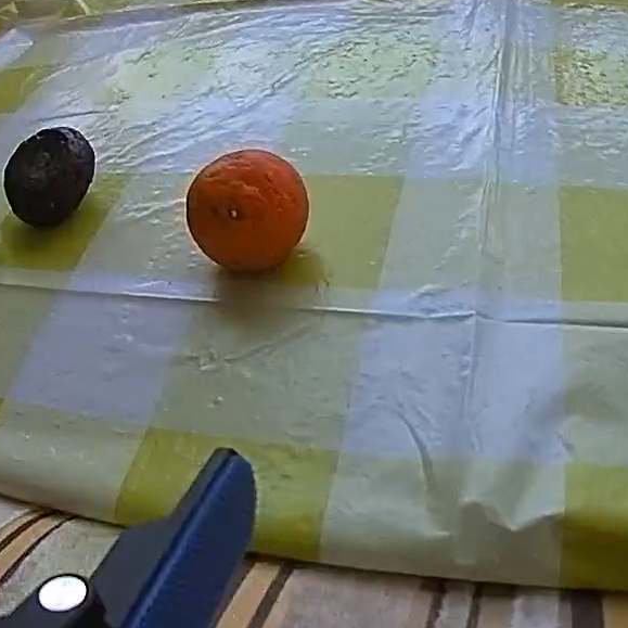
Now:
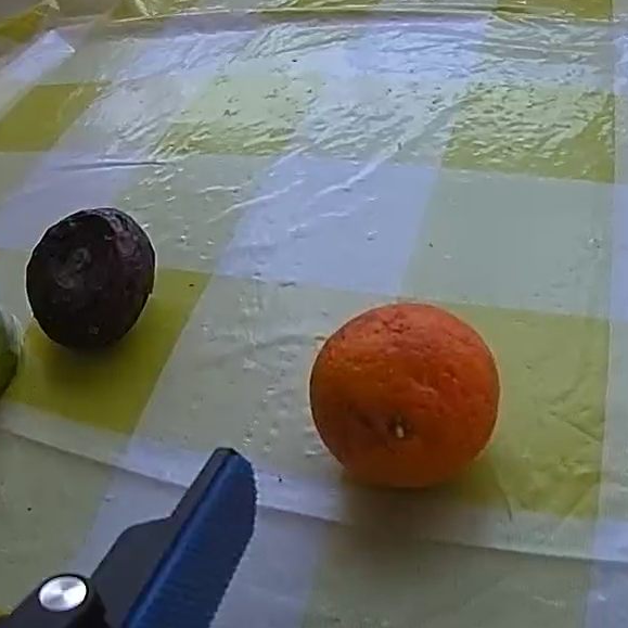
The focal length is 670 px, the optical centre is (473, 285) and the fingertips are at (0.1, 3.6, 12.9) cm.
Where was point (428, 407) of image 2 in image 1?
[251, 198]
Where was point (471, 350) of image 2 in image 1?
[281, 167]
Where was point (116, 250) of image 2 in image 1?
[68, 149]
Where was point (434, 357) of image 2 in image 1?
[256, 169]
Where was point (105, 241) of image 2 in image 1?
[61, 145]
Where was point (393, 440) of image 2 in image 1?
[231, 221]
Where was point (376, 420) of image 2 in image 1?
[221, 208]
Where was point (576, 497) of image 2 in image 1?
[364, 277]
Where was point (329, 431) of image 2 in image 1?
[196, 229]
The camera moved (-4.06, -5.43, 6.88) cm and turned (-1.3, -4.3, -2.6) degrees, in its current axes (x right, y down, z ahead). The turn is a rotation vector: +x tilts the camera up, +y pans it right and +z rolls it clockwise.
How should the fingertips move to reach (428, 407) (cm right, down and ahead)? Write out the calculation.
In image 1: (251, 198)
Lens distortion: small
Corrected for the turn = (251, 198) rotated by (1.3, 4.3, 2.6) degrees = (309, 176)
Shift in y = 176 − 407 = -231 px
Pixels from centre = 176 − 285 = -109 px
Depth = (focal length × move down − pixels from centre × move ahead) / shift = (670 × (-5.43) − (-109) × 6.88) / (-231) = (-3638.1 − (-749.92)) / (-231) = -2888.18 / (-231) = 12.5 cm
Right of the camera = (x − centre x) × depth / focal length = (428 − 473) × 12.5 / 670 = -0.8 cm
Down from the camera = (y − centre y) × depth / focal length = (407 − 285) × 12.5 / 670 = 2.3 cm
From the fingertips = (right, down, depth) − fingertips = (-0.8, 2.3, 12.5) − (0.1, 3.6, 12.9) = (-0.9, -1.3, -0.4) cm
Between the fingers? maybe
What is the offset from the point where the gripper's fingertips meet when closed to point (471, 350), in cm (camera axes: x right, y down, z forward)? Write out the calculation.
In image 1: (281, 167)
Lens distortion: small
Corrected for the turn = (281, 167) rotated by (1.3, 4.3, 2.6) degrees = (339, 146)
Shift in y = 146 − 350 = -204 px
Pixels from centre = 146 − 285 = -139 px
Depth = (focal length × move down − pixels from centre × move ahead) / shift = (670 × (-5.43) − (-139) × 6.88) / (-204) = (-3638.1 − (-956.32)) / (-204) = -2681.78 / (-204) = 13.1 cm
Right of the camera = (x − centre x) × depth / focal length = (471 − 473) × 13.1 / 670 = 0.0 cm
Down from the camera = (y − centre y) × depth / focal length = (350 − 285) × 13.1 / 670 = 1.3 cm
From the fingertips = (right, down, depth) − fingertips = (0.0, 1.3, 13.1) − (0.1, 3.6, 12.9) = (-0.1, -2.3, 0.2) cm
Between the fingers? no
